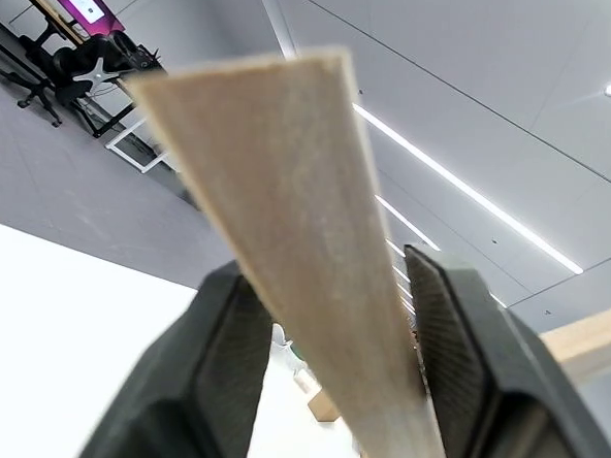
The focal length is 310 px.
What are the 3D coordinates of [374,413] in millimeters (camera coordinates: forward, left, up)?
(76, -17, -47)

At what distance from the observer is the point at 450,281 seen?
0.216ft

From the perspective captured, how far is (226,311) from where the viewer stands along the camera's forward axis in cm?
6.4

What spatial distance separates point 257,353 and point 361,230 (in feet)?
0.139

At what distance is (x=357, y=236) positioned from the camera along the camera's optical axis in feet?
0.193

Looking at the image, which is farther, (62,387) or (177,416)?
(62,387)

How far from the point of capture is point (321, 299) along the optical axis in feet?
0.207

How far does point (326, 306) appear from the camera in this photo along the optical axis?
6.4cm

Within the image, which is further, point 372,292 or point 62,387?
point 62,387

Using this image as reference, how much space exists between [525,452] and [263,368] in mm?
58

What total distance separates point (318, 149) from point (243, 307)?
0.038 m

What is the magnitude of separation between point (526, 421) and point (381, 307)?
0.099 ft

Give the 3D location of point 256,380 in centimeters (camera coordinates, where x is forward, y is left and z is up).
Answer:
(7.6, 1.2, -3.7)

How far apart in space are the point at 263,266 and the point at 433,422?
0.068 meters

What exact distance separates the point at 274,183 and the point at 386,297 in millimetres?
34

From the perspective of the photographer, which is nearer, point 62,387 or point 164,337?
point 164,337

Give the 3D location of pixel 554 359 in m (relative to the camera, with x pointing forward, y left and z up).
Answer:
(0.052, -0.044, -0.023)

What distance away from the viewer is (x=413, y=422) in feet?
0.262

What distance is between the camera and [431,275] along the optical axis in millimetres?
71

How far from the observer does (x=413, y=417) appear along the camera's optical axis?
79mm

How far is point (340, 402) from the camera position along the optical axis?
7.5 centimetres
